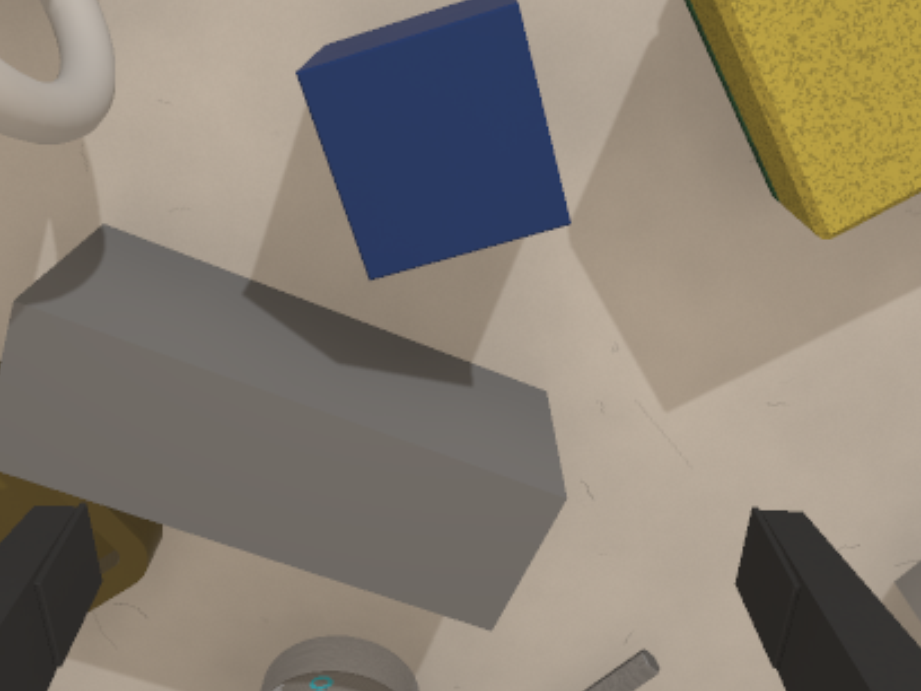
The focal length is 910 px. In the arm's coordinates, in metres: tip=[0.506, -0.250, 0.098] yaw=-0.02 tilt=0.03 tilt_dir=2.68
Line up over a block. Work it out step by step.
Block: pixel (436, 134)
Where the gripper would land: (438, 252)
Error right in the image ~ 0.000 m
Error up in the image ~ 0.037 m
Image right, in the arm's axes = (cos(yaw), sin(yaw)) = (cos(-0.02), sin(-0.02)) = (1.000, -0.020)
Image up, in the arm's axes = (-sin(yaw), cos(yaw)) = (0.020, 1.000)
Move = error right * image right + error up * image up = 0.000 * (1.000, -0.020) + 0.037 * (0.020, 1.000) = (0.001, 0.037) m
Target = tip + move = (0.506, -0.250) + (0.001, 0.037) = (0.507, -0.213) m
Length of the move = sqrt(0.001**2 + 0.037**2) = 0.037 m
Already lined up (within 0.02 m)? 0.037 >= 0.02, so no
